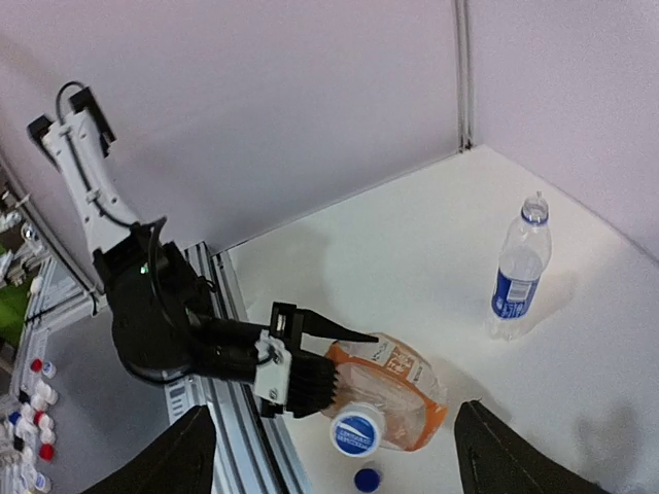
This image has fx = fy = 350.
**From the camera's view, does the gripper sit left or right of the blue-labelled bottle?**
left

**Tell me: right or left, which direction moves the gripper away from the white cap seen at (357, 426)?**
left

**From the viewpoint of the camera, is the round blue screw cap seen at (367, 479) to the right or left of the blue-labelled bottle?**
left

**To drag the round blue screw cap seen at (367, 479) across to the blue-labelled bottle, does it go up or down in the image?**
up

